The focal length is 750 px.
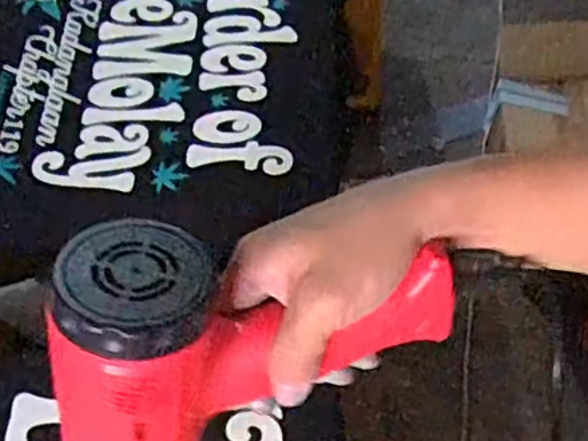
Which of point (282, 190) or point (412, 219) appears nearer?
point (412, 219)

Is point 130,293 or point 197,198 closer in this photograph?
point 130,293

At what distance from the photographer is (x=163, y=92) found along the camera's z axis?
0.788 metres

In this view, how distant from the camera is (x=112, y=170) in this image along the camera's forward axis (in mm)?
732

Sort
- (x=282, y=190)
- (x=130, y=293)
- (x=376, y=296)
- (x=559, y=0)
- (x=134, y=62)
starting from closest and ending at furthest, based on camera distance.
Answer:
(x=130, y=293)
(x=376, y=296)
(x=282, y=190)
(x=134, y=62)
(x=559, y=0)

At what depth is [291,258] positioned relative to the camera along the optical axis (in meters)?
0.351

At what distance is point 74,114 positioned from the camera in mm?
785

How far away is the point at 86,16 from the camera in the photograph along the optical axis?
0.866m

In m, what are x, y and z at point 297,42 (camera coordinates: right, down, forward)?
(0.004, -0.193, 0.827)

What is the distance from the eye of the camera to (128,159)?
73.7 cm

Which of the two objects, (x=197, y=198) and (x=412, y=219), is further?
(x=197, y=198)

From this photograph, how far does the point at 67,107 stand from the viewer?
789 mm

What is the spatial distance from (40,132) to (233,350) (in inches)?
19.22

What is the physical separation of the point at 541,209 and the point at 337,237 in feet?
0.356

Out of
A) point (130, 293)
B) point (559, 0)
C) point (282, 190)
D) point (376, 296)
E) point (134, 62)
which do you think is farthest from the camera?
point (559, 0)

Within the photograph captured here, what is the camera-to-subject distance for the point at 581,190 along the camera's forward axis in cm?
37.5

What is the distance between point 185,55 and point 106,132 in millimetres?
124

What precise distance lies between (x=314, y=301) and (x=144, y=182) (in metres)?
0.424

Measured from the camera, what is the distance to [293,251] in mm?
352

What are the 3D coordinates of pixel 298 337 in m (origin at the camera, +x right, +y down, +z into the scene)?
(0.002, 0.053, 0.339)

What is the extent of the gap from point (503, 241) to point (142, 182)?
428 millimetres

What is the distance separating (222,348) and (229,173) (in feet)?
1.241

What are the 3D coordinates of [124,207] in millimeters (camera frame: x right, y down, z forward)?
(-159, -11, 720)
